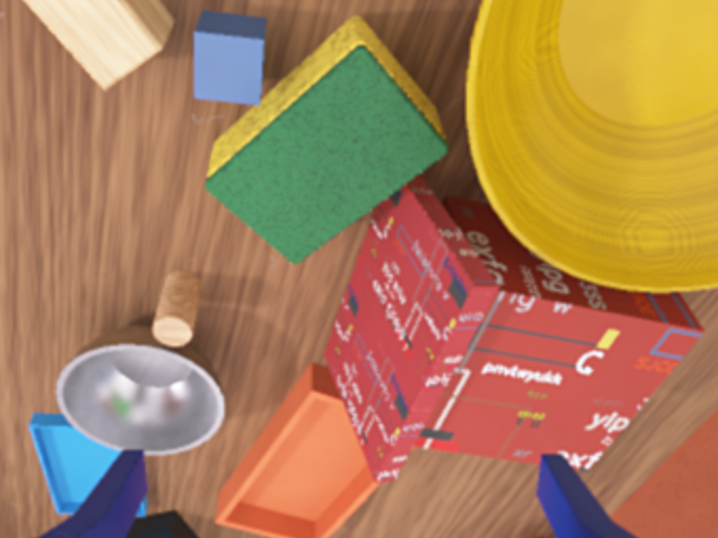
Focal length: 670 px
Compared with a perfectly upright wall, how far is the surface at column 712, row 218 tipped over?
37 degrees
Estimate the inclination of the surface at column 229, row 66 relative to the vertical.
90 degrees
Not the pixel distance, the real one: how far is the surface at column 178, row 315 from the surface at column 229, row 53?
5.0 inches
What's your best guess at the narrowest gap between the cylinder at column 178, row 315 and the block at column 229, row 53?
4.2 inches
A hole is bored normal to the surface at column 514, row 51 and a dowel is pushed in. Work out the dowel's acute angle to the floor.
44 degrees
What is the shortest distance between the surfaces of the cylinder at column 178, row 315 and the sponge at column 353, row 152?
2.5 inches
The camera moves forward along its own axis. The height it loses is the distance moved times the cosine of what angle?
37 degrees
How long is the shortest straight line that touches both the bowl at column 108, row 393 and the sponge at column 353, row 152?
3.2 inches
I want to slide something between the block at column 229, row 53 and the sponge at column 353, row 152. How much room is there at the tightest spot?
0.2 inches
